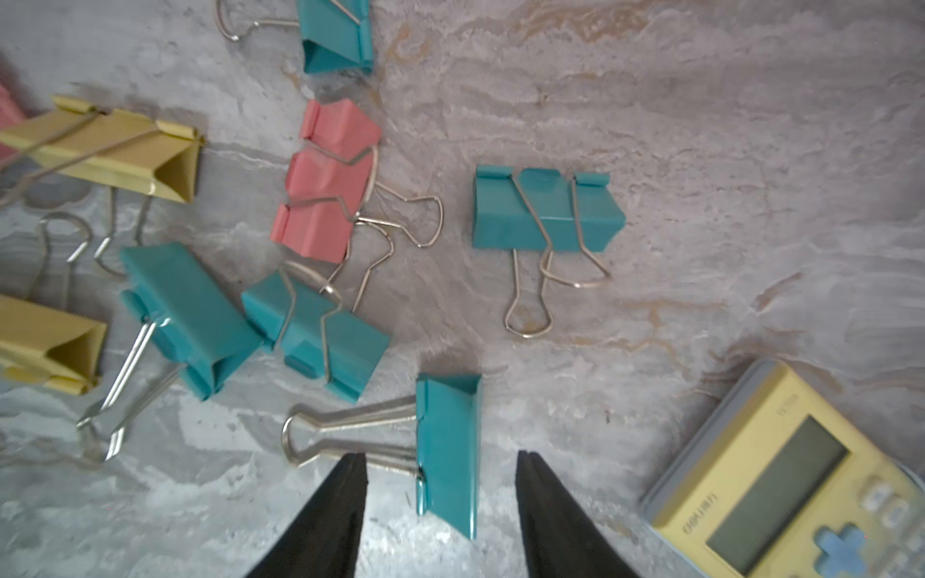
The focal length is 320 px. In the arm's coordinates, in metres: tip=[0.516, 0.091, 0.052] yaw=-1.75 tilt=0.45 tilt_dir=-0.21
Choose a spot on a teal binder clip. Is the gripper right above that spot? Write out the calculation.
Teal binder clip: pixel (444, 408)
Where the gripper would land: (446, 432)
Offset right in the picture ≈ 0.000 m
Offset up in the picture ≈ 0.008 m
Picture right, in the arm's axes = (cos(yaw), sin(yaw)) = (cos(-1.75), sin(-1.75)) = (-0.178, -0.984)
Picture up, in the arm's axes = (-sin(yaw), cos(yaw)) = (0.984, -0.178)
Move = offset right · picture right + offset up · picture up = 0.000 · (-0.178, -0.984) + 0.008 · (0.984, -0.178) = (0.008, -0.001) m
Goal = tip + move = (0.516, 0.091) + (0.008, -0.001) = (0.524, 0.090) m
Distance to move = √(0.008² + (-0.001)²) = 0.008 m
Lined up (within 0.02 m)? 0.008 < 0.02, so yes
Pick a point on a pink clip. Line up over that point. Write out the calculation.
Pink clip: pixel (313, 229)
Where the gripper would land: (446, 432)
Offset right in the picture ≈ -0.046 m
Offset up in the picture ≈ 0.068 m
Picture right, in the arm's axes = (cos(yaw), sin(yaw)) = (cos(-1.75), sin(-1.75)) = (-0.178, -0.984)
Picture up, in the arm's axes = (-sin(yaw), cos(yaw)) = (0.984, -0.178)
Move = offset right · picture right + offset up · picture up = -0.046 · (-0.178, -0.984) + 0.068 · (0.984, -0.178) = (0.075, 0.033) m
Goal = tip + move = (0.516, 0.091) + (0.075, 0.033) = (0.591, 0.124) m
Distance to move = √(0.075² + 0.033²) = 0.082 m
Lined up before moving (within 0.02 m)? 0.082 ≥ 0.02, so no
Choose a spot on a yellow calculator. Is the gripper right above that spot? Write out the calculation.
Yellow calculator: pixel (778, 498)
Where the gripper would land: (446, 432)
Offset right in the picture ≈ 0.130 m
Offset up in the picture ≈ -0.027 m
Picture right, in the arm's axes = (cos(yaw), sin(yaw)) = (cos(-1.75), sin(-1.75)) = (-0.178, -0.984)
Picture up, in the arm's axes = (-sin(yaw), cos(yaw)) = (0.984, -0.178)
Move = offset right · picture right + offset up · picture up = 0.130 · (-0.178, -0.984) + (-0.027) · (0.984, -0.178) = (-0.050, -0.123) m
Goal = tip + move = (0.516, 0.091) + (-0.050, -0.123) = (0.466, -0.032) m
Distance to move = √((-0.050)² + (-0.123)²) = 0.133 m
Lined up (within 0.02 m)? 0.133 ≥ 0.02, so no
